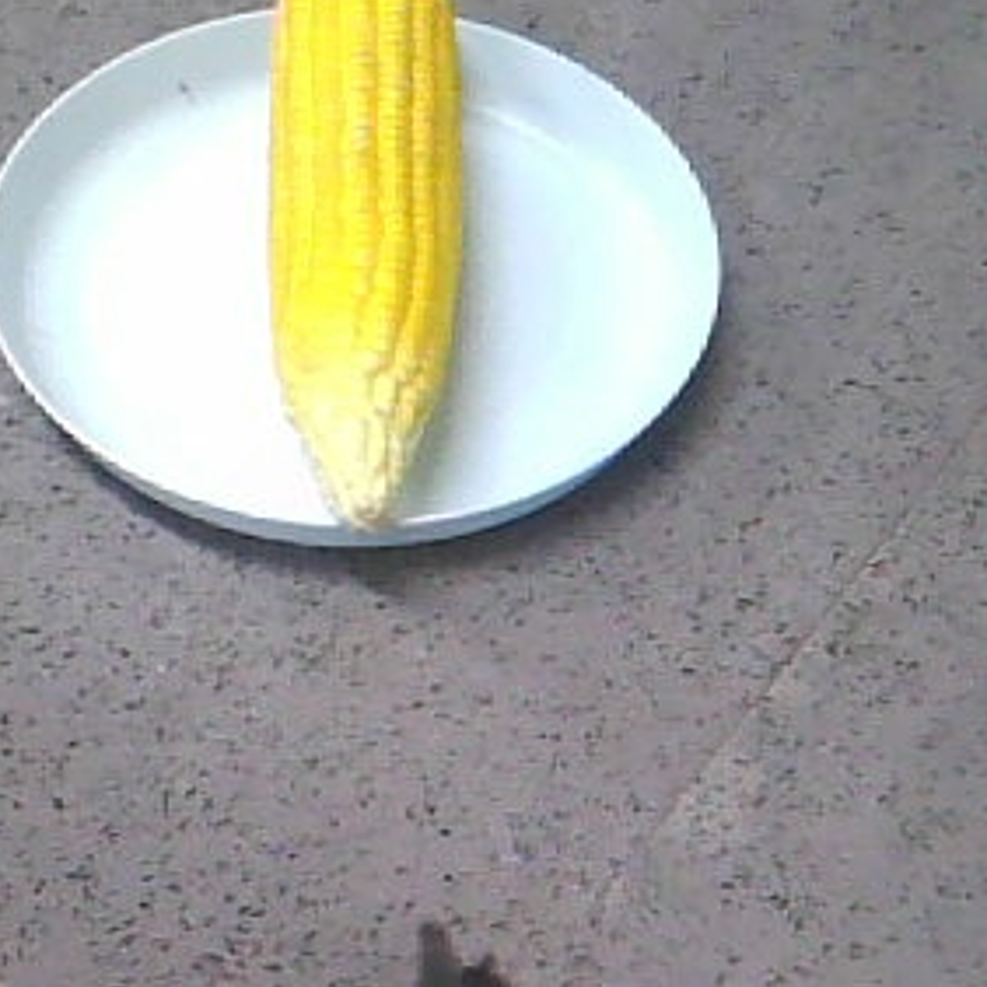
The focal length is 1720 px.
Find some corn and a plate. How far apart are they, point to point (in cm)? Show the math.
Corn: at (365, 197), depth ≈ 39.6 cm
Plate: at (565, 246), depth ≈ 45.5 cm
Offset across the image ≈ 5.2 cm
Depth offset = 45.5 - 39.6 = 5.9 cm
Total distance = √(offset across the image² + depth offset²) = √(5.2² + 5.9²) = 7.9 cm
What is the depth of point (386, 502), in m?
0.369
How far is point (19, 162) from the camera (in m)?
0.442
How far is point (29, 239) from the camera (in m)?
0.439
